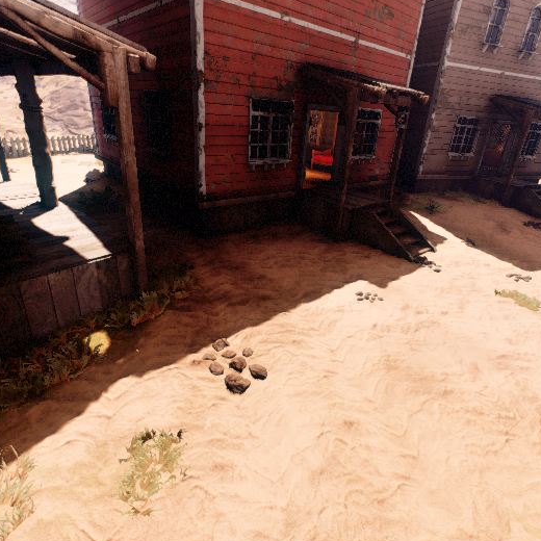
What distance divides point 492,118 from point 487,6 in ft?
13.1

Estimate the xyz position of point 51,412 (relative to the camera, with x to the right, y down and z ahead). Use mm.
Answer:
(-2301, 1485, 3635)

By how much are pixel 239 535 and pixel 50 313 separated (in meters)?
3.62

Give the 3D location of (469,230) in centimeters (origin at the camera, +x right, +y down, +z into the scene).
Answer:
(600, -122, 982)

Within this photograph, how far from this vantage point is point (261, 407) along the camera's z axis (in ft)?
12.5

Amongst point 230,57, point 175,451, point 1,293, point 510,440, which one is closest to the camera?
point 175,451

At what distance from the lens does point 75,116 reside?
23376 mm

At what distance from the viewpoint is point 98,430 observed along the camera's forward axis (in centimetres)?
348

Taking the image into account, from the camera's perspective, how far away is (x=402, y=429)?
3.60 metres

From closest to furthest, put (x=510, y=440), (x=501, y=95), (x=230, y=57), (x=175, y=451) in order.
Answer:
(x=175, y=451), (x=510, y=440), (x=230, y=57), (x=501, y=95)

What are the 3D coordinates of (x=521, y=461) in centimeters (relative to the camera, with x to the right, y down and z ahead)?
(250, 189, 335)

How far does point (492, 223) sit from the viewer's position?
35.0ft

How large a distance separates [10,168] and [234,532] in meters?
16.9

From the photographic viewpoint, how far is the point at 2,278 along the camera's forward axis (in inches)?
163

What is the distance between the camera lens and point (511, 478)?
319cm

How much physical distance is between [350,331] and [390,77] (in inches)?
365

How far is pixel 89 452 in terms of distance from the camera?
10.8 feet

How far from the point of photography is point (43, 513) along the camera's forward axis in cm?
280

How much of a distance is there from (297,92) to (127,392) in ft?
25.3

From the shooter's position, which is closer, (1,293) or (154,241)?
(1,293)

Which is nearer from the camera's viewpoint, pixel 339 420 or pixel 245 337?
pixel 339 420

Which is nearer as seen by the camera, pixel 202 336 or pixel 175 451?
pixel 175 451

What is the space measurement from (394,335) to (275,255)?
3365 mm
